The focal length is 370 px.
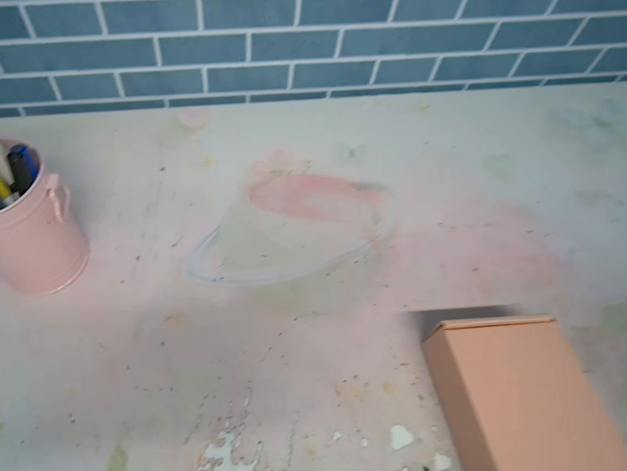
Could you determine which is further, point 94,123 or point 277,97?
point 277,97

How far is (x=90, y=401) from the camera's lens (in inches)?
11.52

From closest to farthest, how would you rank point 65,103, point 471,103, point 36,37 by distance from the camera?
point 36,37 < point 65,103 < point 471,103

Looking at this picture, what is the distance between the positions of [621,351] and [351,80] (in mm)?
450

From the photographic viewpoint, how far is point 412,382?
0.363 m

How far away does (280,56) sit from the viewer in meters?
0.540

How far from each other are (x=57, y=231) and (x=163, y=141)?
21.2 centimetres

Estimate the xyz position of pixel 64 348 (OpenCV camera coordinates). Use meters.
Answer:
(-0.242, 0.102, 0.314)

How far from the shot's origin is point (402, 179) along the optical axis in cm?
51.9

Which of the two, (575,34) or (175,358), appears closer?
(175,358)

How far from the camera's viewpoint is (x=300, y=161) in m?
0.510

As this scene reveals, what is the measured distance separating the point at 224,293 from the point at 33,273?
193mm

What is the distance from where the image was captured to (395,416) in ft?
1.116

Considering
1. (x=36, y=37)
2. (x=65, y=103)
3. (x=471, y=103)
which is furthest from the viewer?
(x=471, y=103)

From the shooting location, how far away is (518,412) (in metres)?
0.317

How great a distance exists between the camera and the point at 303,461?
0.994ft

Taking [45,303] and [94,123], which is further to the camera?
[94,123]

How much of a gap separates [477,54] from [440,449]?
544 millimetres

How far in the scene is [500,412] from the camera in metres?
0.314

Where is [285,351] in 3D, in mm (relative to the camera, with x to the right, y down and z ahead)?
(-30, 108, 356)

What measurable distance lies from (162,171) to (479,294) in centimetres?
39.7

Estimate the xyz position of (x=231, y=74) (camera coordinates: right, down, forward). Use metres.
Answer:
(-0.121, -0.212, 0.534)

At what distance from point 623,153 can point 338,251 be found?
44.4cm
